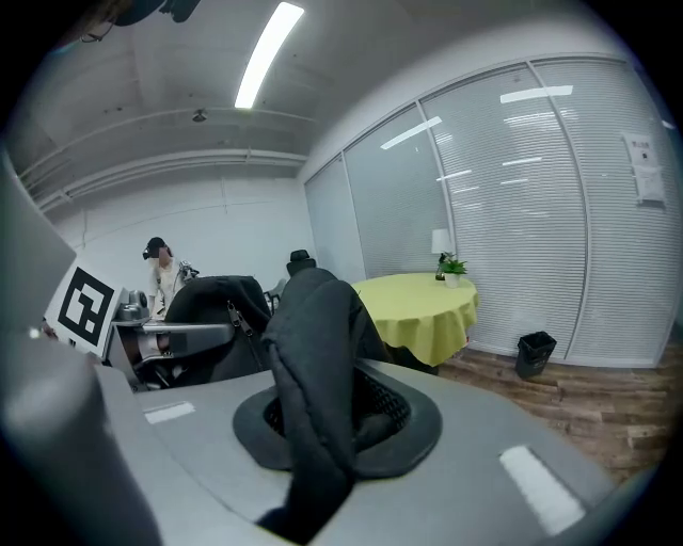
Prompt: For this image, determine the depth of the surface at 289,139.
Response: approx. 2.44 m

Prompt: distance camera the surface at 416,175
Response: approx. 1.31 m

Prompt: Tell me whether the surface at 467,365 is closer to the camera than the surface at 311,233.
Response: yes

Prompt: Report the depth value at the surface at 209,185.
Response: approx. 2.00 m

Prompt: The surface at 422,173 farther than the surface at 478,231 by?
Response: approx. 0.21 m

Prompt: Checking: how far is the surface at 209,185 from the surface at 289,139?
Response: approx. 1.67 m

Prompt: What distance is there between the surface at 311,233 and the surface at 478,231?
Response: approx. 2.57 m

